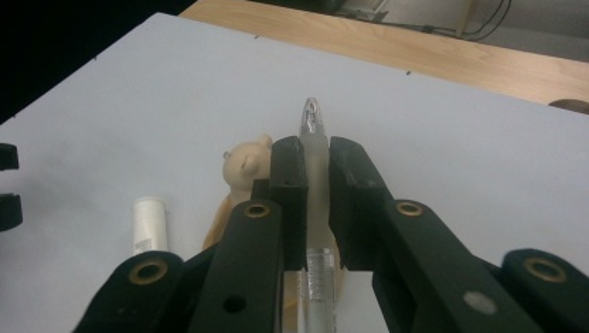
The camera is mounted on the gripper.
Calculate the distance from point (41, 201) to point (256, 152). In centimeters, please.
26.4 cm
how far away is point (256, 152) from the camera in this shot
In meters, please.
0.153 m
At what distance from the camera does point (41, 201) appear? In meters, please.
0.290 m
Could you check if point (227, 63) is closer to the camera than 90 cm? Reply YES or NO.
YES
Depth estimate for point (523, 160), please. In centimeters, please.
24.3 cm
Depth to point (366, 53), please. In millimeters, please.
380 mm
